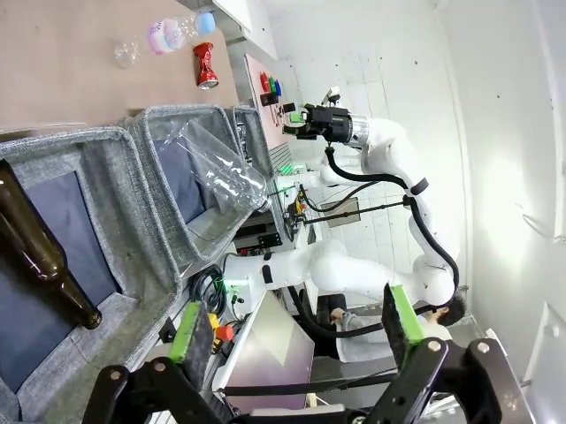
Subtracting the depth of pixel <519, 37> from that of pixel <531, 321> gives 51.6 centimeters.
The distance from the camera to pixel <79, 303> is 27.1 centimeters.
The camera is separated from pixel <195, 189> by 63.5 centimeters.
The distance from pixel <181, 102> to pixel <349, 88> is 287.1 centimeters.
As the crow flies, pixel <519, 37> to pixel <35, 362> is 266.0 centimeters.
Pixel <349, 88> is at a depth of 312.9 centimeters.
